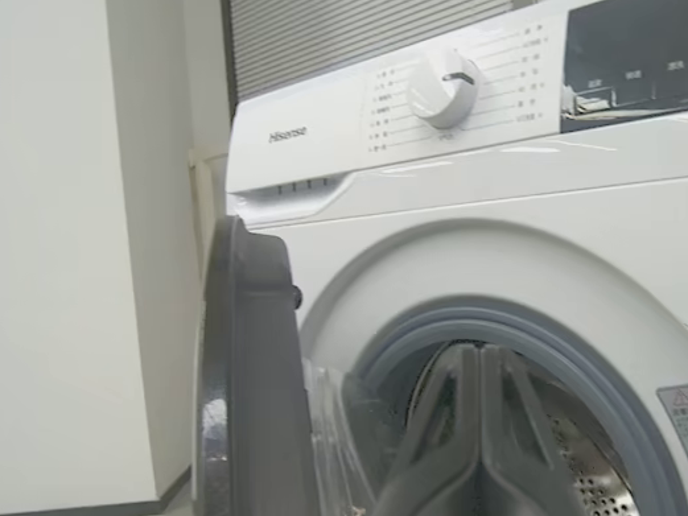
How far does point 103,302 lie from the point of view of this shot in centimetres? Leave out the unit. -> 149.6
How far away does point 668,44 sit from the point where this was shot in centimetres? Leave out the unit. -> 36.3
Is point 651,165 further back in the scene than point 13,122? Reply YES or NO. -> NO
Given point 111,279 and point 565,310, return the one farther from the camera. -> point 111,279
